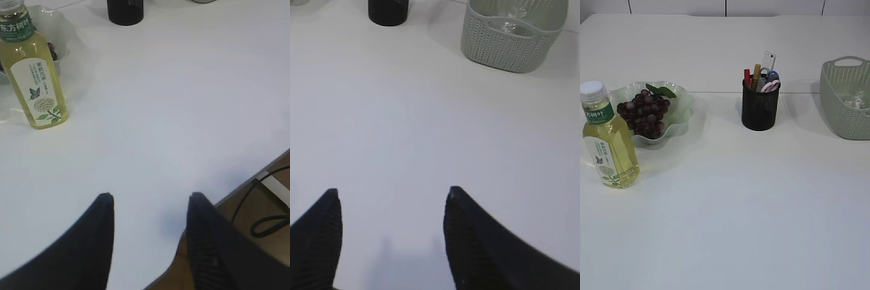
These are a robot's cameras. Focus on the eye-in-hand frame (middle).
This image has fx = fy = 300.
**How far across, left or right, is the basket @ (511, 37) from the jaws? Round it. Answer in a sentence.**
In the left-right direction, the basket @ (511, 37) is displaced from the claw by 19 cm right.

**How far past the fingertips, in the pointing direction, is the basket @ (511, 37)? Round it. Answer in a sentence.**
Measured along the approach axis, the fingertips are short of the basket @ (511, 37) by 37 cm.

